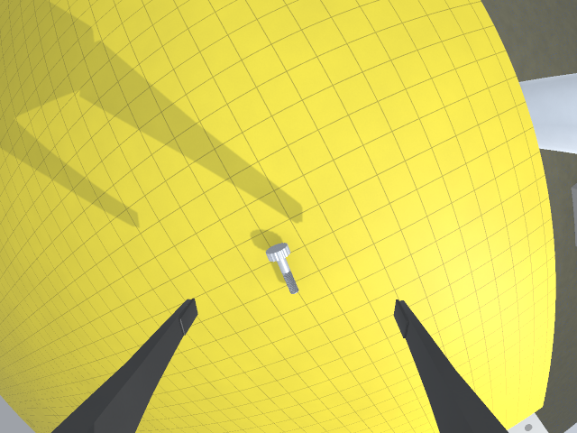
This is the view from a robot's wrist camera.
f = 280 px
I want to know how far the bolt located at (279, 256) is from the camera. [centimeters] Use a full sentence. From the lens, the bolt located at (279, 256) is about 16.5 cm away.
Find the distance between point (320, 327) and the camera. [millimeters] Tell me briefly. Looking through the camera, point (320, 327) is about 195 mm away.
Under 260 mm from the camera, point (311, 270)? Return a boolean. True
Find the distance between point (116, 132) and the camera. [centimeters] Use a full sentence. From the viewpoint of this photo, point (116, 132) is 16.4 cm away.
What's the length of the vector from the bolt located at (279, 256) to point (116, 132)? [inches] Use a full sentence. Taking depth into account, the bolt located at (279, 256) and point (116, 132) are 5.4 in apart.
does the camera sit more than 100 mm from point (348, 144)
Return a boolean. True
